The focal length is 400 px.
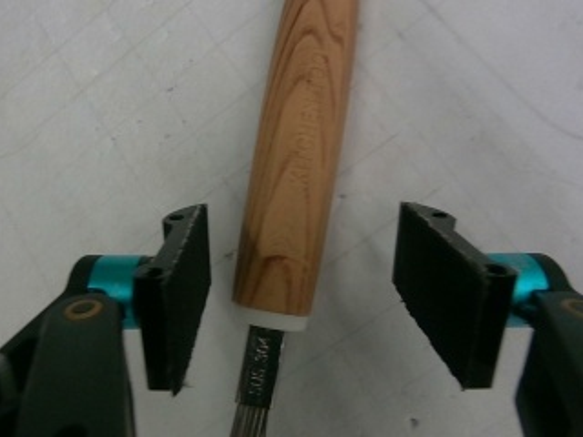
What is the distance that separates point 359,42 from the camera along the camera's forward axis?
0.388 ft

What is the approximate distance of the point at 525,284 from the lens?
7.3 cm

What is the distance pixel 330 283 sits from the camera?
0.376ft

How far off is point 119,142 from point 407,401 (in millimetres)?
115

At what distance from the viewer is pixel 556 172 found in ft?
0.353

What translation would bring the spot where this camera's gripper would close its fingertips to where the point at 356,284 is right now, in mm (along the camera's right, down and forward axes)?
(18, 12, 0)

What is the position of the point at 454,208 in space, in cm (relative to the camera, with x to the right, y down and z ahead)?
(4.4, -0.3, 11.1)

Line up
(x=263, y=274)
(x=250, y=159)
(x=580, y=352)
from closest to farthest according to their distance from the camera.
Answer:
1. (x=580, y=352)
2. (x=263, y=274)
3. (x=250, y=159)

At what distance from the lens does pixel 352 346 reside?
0.366 ft

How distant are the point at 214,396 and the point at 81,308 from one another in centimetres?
6.2

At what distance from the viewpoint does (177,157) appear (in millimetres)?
121

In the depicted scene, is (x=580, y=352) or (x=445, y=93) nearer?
(x=580, y=352)

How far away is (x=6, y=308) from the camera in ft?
0.411

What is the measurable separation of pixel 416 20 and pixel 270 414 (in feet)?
0.395

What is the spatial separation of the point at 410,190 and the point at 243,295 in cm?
5.5

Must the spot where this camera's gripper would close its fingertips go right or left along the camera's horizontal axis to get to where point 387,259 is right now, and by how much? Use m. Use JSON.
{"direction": "right", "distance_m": 0.026}

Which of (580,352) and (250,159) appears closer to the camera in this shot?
(580,352)

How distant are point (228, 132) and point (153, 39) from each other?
0.139ft

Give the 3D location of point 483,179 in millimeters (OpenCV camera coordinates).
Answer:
(51, -11, 110)

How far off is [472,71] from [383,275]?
2.43 inches

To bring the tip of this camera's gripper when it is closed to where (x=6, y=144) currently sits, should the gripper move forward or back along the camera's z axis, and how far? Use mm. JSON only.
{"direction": "forward", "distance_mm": 19}

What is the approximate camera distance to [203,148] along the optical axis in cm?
12.1

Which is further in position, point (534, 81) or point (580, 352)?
point (534, 81)

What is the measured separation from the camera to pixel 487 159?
110 millimetres

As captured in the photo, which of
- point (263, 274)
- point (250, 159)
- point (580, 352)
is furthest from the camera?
point (250, 159)

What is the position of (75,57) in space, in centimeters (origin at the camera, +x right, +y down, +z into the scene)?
(-7.5, -5.6, 13.1)

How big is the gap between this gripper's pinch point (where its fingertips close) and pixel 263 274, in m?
0.019
